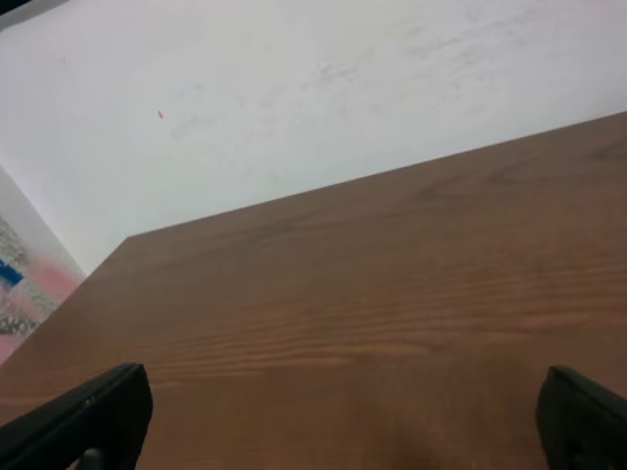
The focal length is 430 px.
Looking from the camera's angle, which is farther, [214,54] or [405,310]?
[214,54]

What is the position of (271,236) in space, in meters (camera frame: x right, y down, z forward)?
(-0.055, 0.003, 0.560)

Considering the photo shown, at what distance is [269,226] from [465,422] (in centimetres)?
39.2

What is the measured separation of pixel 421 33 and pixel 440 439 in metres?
0.467

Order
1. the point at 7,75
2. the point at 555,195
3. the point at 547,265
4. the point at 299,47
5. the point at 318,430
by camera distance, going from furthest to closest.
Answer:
the point at 7,75 → the point at 299,47 → the point at 555,195 → the point at 547,265 → the point at 318,430

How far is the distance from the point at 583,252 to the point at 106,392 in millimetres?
361

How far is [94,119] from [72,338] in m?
0.340

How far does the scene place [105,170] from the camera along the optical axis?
0.710 meters

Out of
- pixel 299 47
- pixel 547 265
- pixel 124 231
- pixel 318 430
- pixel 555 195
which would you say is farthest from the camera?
pixel 124 231

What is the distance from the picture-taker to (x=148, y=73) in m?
0.614

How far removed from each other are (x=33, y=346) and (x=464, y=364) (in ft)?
1.666

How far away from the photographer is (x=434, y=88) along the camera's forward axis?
55.0 centimetres

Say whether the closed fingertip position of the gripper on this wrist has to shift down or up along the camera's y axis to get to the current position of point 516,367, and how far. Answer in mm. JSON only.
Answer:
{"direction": "down", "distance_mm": 53}

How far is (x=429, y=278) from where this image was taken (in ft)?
1.230

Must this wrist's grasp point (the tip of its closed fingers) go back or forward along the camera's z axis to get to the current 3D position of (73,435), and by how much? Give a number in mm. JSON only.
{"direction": "back", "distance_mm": 23}

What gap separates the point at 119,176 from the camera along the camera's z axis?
71.1cm

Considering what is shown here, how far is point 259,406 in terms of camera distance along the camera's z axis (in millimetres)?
320

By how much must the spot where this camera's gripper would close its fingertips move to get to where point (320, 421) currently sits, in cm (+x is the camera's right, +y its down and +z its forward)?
(0.0, 9.3, 19.4)

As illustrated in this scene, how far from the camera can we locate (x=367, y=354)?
12.79 inches

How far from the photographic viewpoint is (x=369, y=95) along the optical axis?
22.49 inches

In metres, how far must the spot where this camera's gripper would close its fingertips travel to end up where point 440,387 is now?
0.210

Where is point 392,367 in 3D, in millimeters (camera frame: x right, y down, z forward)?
(58, 97, 306)

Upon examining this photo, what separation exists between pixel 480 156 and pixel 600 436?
526 mm

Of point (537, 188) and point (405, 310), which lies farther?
point (537, 188)

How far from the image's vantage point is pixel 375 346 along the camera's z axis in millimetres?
329

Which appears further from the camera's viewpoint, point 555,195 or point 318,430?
point 555,195

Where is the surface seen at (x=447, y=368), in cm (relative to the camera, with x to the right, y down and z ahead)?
(9.3, 9.3, 28.8)
